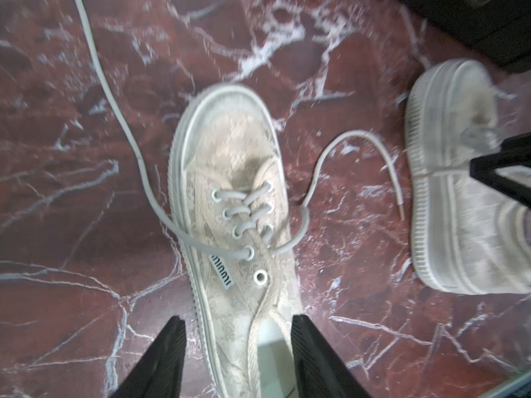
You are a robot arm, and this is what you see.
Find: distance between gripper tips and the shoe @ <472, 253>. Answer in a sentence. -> The gap is 266 mm.
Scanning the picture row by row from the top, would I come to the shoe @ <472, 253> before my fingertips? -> Yes.
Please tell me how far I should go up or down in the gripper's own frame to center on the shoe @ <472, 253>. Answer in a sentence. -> It's 58 mm down.
